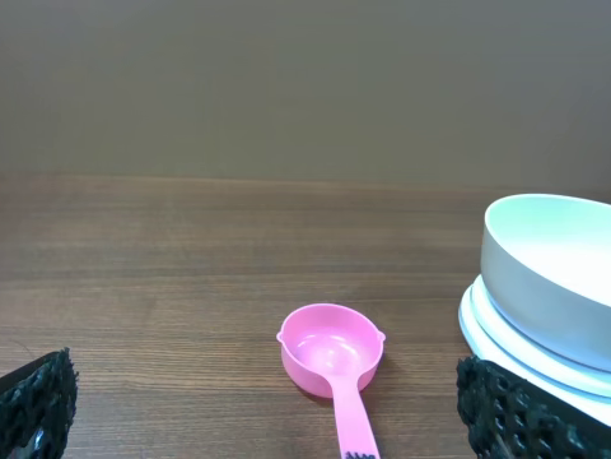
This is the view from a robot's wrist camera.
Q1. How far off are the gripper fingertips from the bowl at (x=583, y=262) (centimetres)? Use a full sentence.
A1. The Euclidean distance from the gripper fingertips to the bowl at (x=583, y=262) is 38 centimetres.

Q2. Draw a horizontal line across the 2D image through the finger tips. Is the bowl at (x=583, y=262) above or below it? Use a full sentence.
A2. The bowl at (x=583, y=262) appears above the finger tips in the 2D image.

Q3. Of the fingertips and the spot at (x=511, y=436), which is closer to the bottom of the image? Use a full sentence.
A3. The spot at (x=511, y=436) is nearer the bottom of the image than the fingertips.

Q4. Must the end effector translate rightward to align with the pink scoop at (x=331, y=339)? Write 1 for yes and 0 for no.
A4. 1

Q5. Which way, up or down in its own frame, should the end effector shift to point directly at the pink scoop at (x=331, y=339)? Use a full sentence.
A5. In gripper coordinates, the vertical direction toward the pink scoop at (x=331, y=339) is down.

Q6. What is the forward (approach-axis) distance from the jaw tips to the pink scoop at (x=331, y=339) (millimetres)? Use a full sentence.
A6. Along where the gripper points, the separation between its tips and the pink scoop at (x=331, y=339) is 183 millimetres.

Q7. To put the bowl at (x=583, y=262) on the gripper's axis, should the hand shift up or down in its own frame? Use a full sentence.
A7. For pointing at the bowl at (x=583, y=262), the required vertical shift in the tool frame is down.

